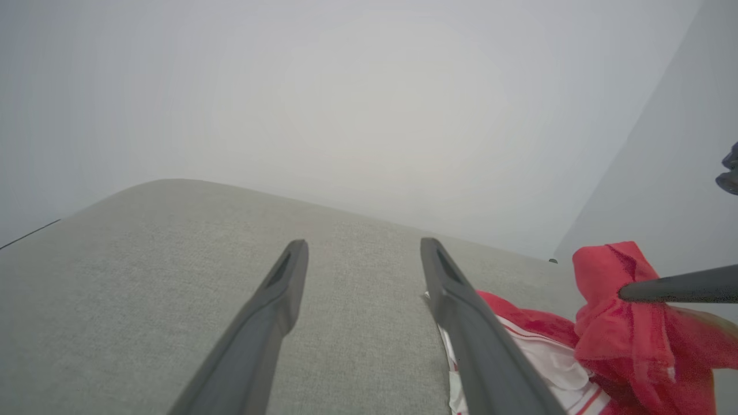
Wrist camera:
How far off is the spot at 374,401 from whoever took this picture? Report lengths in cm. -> About 20.7 centimeters.
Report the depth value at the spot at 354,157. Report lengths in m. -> About 0.630 meters.
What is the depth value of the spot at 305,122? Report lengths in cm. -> About 60.1 centimeters.
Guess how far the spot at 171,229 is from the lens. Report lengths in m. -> About 0.334 meters.
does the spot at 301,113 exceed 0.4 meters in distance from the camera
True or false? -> True.
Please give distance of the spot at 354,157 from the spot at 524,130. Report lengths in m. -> About 0.369 meters.
